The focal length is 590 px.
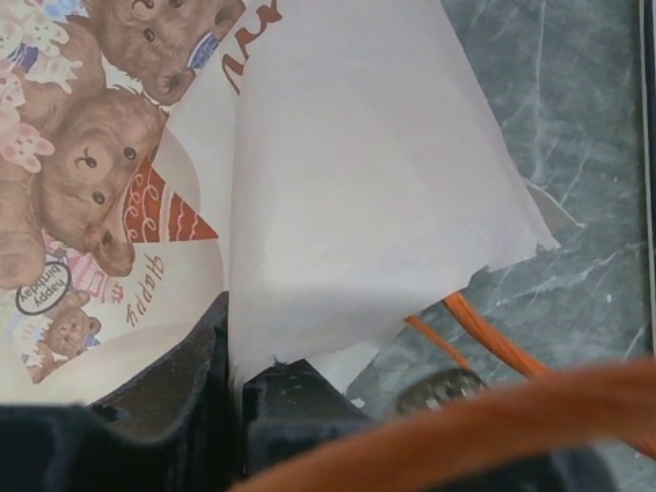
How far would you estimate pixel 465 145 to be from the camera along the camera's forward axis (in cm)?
15.4

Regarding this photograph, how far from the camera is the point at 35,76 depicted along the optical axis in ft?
0.873

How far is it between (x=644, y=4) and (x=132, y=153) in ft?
1.027

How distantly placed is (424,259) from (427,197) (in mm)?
16

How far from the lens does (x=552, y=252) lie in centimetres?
37.5

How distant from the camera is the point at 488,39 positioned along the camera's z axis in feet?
1.150

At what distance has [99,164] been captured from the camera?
272 millimetres

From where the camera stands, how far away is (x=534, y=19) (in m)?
0.359

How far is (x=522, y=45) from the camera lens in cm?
35.8

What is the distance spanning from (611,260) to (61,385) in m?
0.333

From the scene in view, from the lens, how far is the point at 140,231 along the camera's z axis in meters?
0.274

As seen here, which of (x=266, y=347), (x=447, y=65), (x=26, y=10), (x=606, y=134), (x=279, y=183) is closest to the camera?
(x=266, y=347)

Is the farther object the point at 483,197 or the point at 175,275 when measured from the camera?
the point at 175,275

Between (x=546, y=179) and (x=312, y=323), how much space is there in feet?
0.934

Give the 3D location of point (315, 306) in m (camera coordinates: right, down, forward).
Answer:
(-0.003, 0.013, 0.128)

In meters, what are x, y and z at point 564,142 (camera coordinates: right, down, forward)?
(0.144, -0.063, 0.372)

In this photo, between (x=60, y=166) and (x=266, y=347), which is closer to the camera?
(x=266, y=347)
